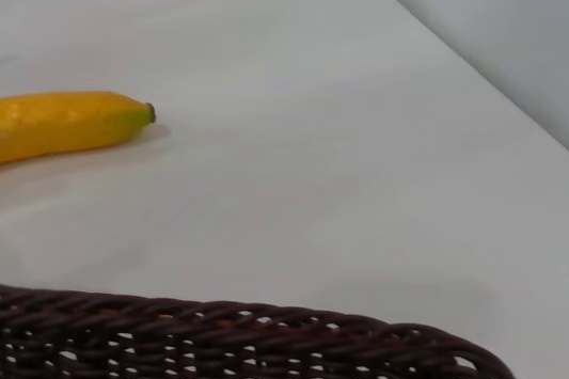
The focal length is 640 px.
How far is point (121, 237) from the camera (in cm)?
39.6
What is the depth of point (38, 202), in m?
0.409
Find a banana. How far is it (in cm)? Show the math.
Location: (44, 124)
Opposite edges: (70, 92), (79, 150)
Apparent size = √((79 − 70)² + (150 − 92)²) = 59 px
True size ≈ 3.7 cm
Depth = focal length × true size / apparent size = 640 × 3.7 / 59 = 40.1 cm
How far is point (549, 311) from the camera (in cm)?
37.3
